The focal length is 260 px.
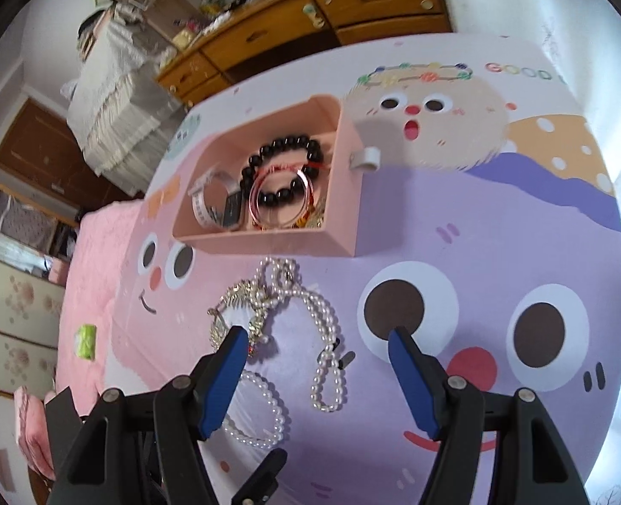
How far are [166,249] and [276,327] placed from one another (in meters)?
0.223

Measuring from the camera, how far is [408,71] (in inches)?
8.77

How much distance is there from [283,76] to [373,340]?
0.387 meters

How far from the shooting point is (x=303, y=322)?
7.37 inches

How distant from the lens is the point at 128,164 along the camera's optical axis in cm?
144.9

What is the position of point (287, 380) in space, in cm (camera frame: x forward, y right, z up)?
(17.7, -1.8, -9.6)

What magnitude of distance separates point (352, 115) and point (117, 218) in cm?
107.3

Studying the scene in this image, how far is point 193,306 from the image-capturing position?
0.832ft

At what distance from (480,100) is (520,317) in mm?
191

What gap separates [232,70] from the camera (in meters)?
0.839

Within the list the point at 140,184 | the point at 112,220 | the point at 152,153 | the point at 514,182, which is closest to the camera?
the point at 514,182

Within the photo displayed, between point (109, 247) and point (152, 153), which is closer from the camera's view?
point (109, 247)

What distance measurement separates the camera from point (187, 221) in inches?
9.83

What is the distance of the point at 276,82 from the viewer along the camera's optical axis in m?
0.338

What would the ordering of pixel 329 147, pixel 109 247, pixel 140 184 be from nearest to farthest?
pixel 329 147 → pixel 109 247 → pixel 140 184

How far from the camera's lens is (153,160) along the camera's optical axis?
139.6 cm

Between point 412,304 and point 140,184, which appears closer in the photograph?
point 412,304

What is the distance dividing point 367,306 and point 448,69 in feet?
0.856

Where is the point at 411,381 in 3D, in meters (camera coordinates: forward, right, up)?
(0.081, 0.037, -0.047)

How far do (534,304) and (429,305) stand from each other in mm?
73

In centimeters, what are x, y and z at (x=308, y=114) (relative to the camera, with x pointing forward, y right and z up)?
(21.8, -0.3, 12.8)

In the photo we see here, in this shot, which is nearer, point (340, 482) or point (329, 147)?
point (340, 482)

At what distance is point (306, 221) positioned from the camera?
0.208 meters
